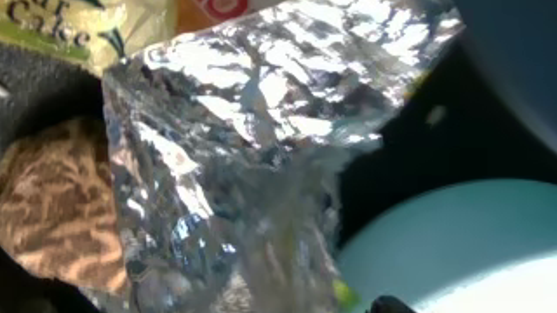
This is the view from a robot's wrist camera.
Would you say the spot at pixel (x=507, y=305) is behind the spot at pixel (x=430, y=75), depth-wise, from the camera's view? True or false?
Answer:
True.
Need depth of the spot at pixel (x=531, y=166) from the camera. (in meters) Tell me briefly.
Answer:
Looks like 0.16 m.
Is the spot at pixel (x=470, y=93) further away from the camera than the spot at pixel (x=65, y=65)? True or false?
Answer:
True.
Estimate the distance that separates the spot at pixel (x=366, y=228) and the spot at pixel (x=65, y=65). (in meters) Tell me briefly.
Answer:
Straight line: 0.09 m.
